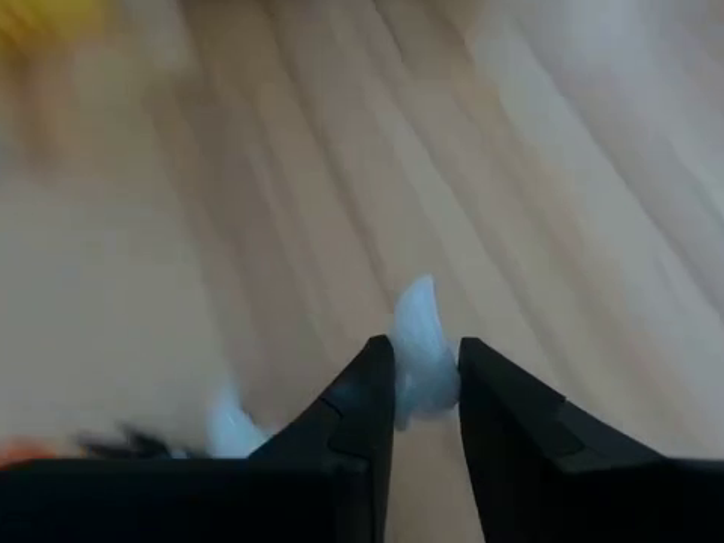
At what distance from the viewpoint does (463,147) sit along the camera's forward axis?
0.174m

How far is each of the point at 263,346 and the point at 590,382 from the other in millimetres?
98

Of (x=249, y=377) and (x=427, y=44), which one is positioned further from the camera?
(x=427, y=44)

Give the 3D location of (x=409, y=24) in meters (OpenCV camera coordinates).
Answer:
(0.019, -0.098, 0.194)

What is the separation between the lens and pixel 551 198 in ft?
0.550

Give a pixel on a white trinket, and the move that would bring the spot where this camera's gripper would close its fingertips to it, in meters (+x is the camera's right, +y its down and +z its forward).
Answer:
(423, 350), offset (0.000, -0.003, -0.009)

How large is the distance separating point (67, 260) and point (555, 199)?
0.527 ft

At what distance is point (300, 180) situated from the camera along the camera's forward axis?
0.547 ft

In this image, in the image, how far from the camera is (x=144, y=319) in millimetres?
147

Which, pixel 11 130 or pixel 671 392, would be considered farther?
pixel 11 130

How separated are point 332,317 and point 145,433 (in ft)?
0.200

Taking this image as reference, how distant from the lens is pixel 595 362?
147 mm

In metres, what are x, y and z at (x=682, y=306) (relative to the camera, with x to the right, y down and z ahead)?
(0.103, 0.011, 0.154)

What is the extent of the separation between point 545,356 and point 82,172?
0.161m

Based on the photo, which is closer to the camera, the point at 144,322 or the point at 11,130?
the point at 144,322

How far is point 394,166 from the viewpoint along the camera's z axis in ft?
0.557

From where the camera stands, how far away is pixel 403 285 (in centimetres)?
15.4

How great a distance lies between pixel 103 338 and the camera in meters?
0.145
